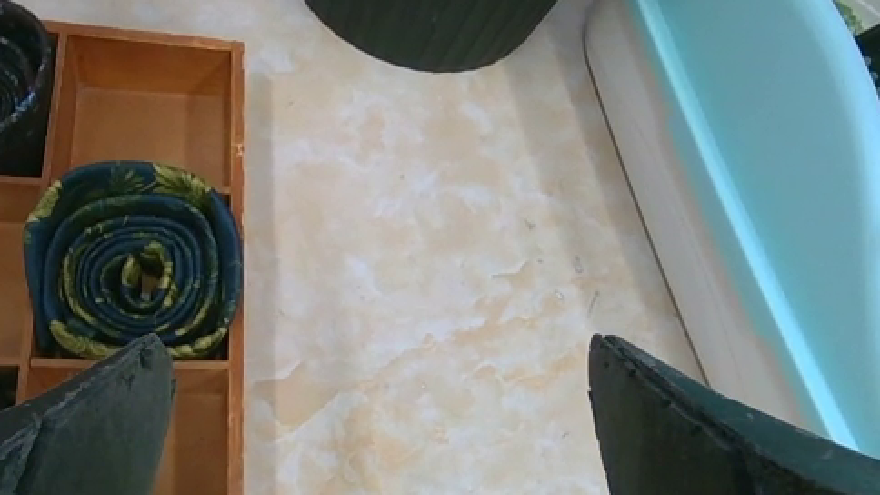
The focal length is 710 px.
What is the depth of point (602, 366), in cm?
14.0
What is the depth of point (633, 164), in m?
0.440
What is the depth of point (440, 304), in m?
0.395
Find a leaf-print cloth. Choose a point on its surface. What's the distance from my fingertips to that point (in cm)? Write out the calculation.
Where the fingertips would meet: pixel (381, 355), depth: about 14.9 cm
Leaf-print cloth: pixel (131, 242), depth: about 32.5 cm
Forward = object depth - fingertip depth = 32.5 - 14.9 = 17.6 cm
Right of the fingertips: about -11.3 cm
Down from the fingertips: about -2.8 cm
Distance = sqrt(forward^2 + right^2 + down^2) = sqrt(17.6^2 + (-11.3)^2 + (-2.8)^2) = 21.1 cm
